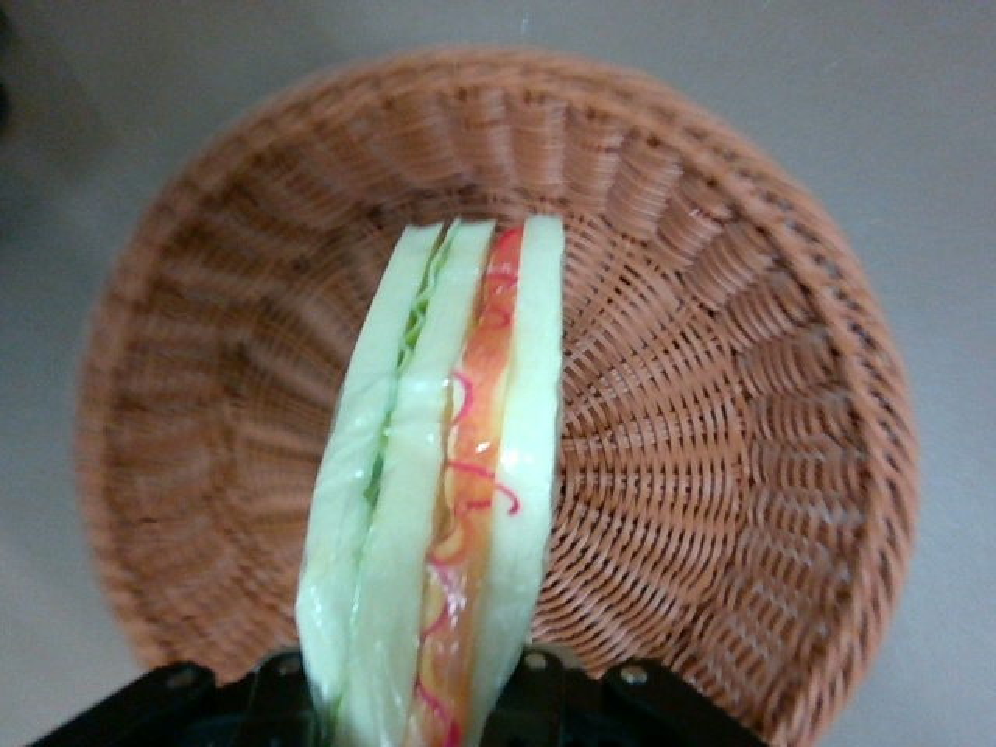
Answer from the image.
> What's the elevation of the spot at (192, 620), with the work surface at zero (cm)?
4.0
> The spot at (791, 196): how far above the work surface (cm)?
5.5
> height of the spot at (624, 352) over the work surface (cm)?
1.6
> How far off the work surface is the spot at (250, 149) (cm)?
5.7
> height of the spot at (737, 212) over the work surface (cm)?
4.9
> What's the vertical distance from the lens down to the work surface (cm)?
25.0
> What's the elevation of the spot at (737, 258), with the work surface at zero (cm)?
3.8
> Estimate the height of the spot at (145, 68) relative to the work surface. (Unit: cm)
0.0
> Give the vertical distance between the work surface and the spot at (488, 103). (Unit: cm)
5.0
